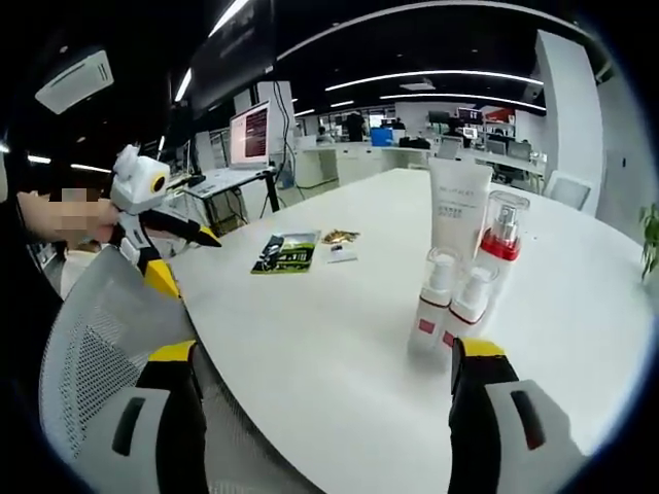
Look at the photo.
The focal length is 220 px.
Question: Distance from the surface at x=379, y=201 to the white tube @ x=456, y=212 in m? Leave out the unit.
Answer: 0.501

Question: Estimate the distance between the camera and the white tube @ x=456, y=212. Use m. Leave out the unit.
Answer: 0.171

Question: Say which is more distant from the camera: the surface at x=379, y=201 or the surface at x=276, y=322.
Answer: surface at x=379, y=201

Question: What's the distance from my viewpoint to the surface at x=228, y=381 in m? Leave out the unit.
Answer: 0.195

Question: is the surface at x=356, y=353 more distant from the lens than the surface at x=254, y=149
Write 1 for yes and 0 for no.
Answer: 0

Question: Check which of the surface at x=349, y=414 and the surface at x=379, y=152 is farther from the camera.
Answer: surface at x=379, y=152

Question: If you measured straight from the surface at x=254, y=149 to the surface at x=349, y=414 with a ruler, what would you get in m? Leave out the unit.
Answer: 0.790

